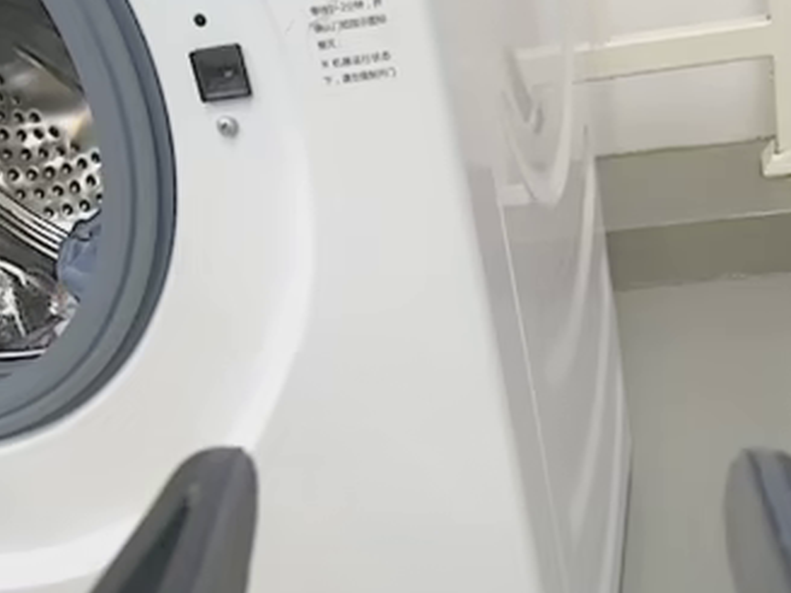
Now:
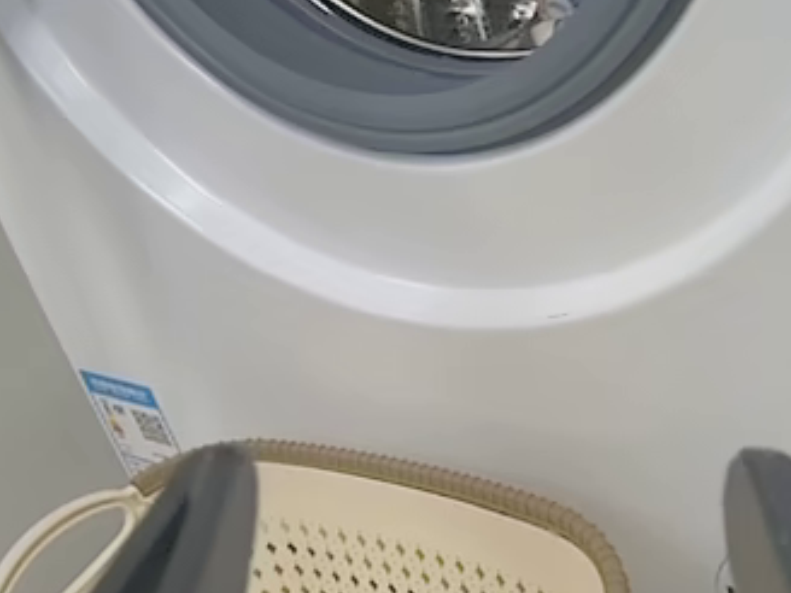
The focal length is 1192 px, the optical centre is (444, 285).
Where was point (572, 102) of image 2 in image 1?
[81, 388]
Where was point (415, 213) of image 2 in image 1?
out of view
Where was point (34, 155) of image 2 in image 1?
out of view
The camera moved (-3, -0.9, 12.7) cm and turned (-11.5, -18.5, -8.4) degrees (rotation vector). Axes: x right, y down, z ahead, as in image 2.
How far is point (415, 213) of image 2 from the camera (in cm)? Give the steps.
In image 1: out of view, so can't triangulate
Estimated depth ≈ 51.0 cm
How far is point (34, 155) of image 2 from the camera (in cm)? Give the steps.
In image 1: out of view, so can't triangulate
Estimated depth ≈ 60.0 cm
